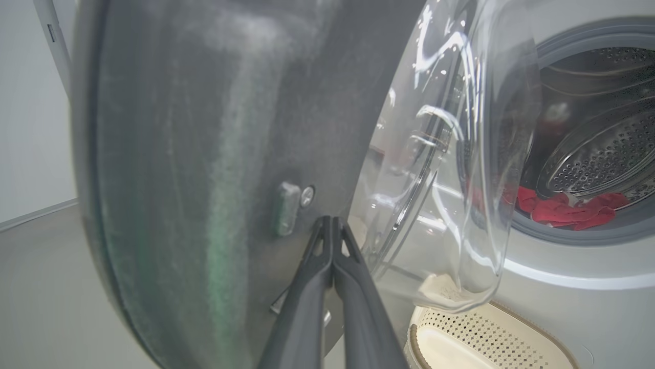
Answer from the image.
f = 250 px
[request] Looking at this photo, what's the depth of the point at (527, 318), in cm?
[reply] I'd say 48.4cm.
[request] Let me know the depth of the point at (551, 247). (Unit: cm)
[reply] Approximately 42.8cm.
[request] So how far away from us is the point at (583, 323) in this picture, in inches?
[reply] I'd estimate 17.0in.
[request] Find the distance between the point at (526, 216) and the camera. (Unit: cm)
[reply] Approximately 44.5cm.
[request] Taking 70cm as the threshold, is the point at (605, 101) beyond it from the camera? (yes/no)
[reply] no
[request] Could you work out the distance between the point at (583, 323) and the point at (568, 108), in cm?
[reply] I'd say 38.7cm.
